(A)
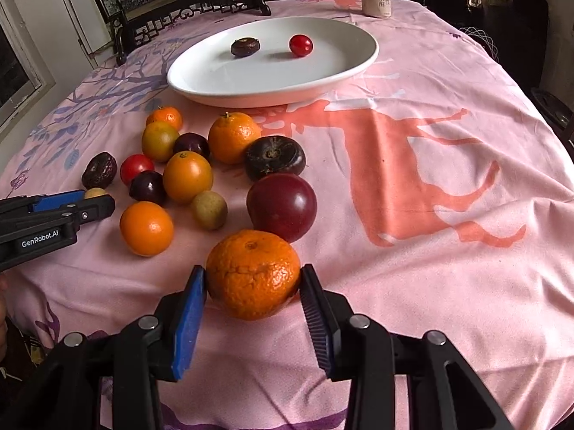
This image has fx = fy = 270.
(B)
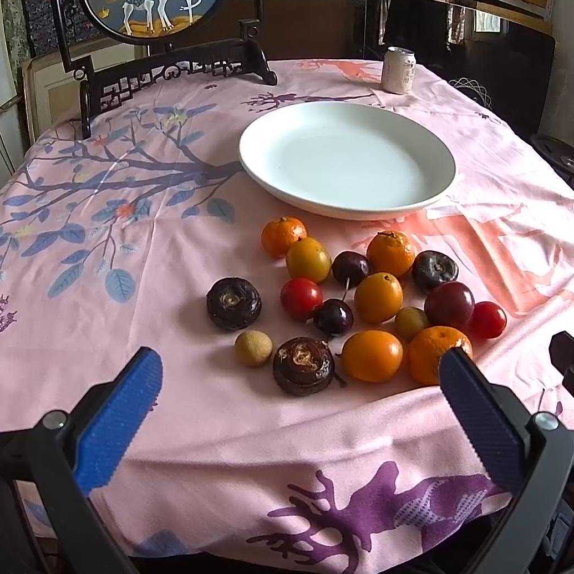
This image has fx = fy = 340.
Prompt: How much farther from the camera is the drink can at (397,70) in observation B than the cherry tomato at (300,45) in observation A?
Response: 0.297m

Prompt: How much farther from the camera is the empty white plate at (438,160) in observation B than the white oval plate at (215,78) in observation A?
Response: 0.082m

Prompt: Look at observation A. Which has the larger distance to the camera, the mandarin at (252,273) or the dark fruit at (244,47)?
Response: The dark fruit

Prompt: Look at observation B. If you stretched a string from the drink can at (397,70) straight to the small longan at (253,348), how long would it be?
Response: Approximately 0.592m

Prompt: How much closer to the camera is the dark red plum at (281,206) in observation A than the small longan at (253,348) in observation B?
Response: 0.083m

